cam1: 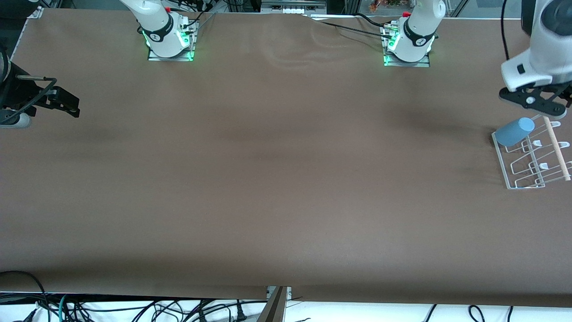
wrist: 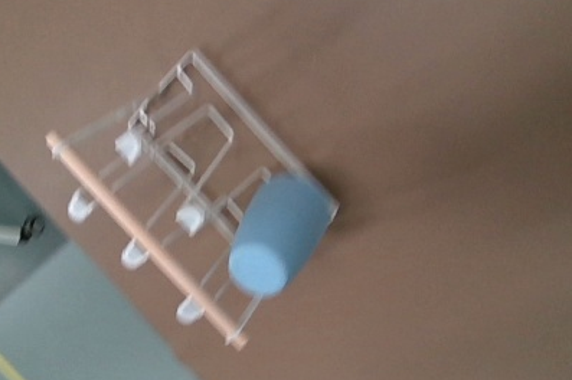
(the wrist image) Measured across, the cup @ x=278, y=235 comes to 7.1cm.
